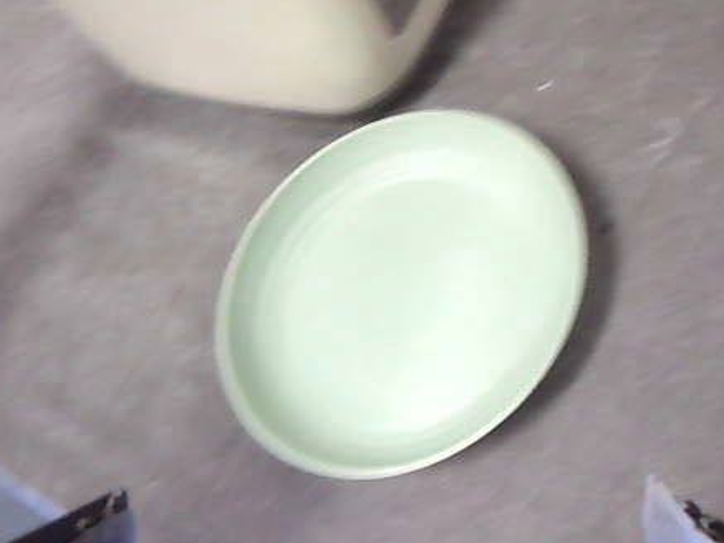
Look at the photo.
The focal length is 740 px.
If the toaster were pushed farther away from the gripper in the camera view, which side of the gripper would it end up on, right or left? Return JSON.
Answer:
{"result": "left"}
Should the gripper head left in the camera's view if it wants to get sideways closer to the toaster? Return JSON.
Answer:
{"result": "yes"}
